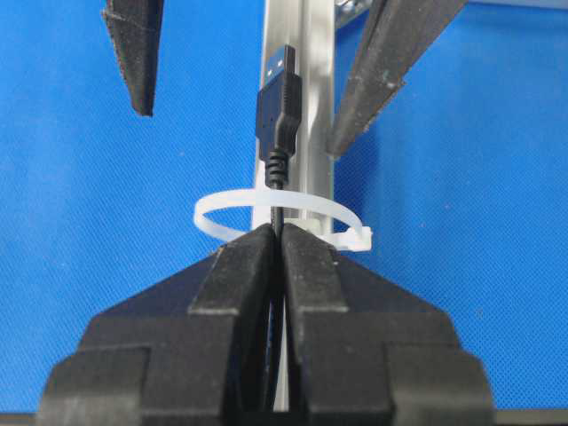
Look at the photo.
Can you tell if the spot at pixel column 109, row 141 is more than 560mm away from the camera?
no
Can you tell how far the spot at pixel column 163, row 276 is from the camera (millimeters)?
221
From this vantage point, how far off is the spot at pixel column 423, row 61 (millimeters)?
260
